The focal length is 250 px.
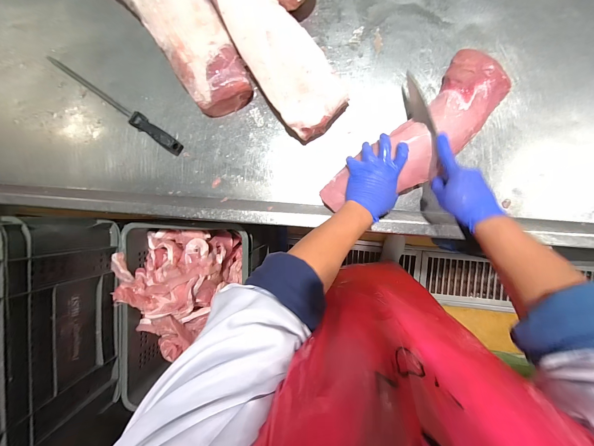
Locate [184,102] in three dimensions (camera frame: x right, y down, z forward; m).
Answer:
(-0.263, -0.282, 0.586)

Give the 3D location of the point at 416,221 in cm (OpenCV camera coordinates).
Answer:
(24.4, -0.3, 50.9)

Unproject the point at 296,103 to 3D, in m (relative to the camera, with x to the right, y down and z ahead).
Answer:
(0.000, -0.239, 0.500)

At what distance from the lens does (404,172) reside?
481 millimetres

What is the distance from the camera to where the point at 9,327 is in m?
0.444

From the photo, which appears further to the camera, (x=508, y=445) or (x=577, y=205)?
(x=577, y=205)

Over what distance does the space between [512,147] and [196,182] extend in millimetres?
683

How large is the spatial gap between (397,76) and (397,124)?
103 millimetres

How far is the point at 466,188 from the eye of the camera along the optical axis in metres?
0.411

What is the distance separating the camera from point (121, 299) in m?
0.660

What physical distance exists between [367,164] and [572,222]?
1.447ft

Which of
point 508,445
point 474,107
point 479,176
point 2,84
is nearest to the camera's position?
point 508,445

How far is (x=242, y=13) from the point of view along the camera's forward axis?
1.616ft

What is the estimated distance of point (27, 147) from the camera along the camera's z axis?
645 millimetres

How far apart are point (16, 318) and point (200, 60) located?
59.6 centimetres

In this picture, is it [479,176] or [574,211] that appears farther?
[574,211]

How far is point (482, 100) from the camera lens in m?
0.478

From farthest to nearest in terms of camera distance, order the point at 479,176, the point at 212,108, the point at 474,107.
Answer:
the point at 212,108 > the point at 474,107 > the point at 479,176

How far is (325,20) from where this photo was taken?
1.795 feet

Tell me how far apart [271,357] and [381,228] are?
13.98 inches

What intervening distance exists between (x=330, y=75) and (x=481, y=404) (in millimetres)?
535

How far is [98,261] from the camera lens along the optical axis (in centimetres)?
64.7

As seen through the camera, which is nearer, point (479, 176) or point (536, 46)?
point (479, 176)
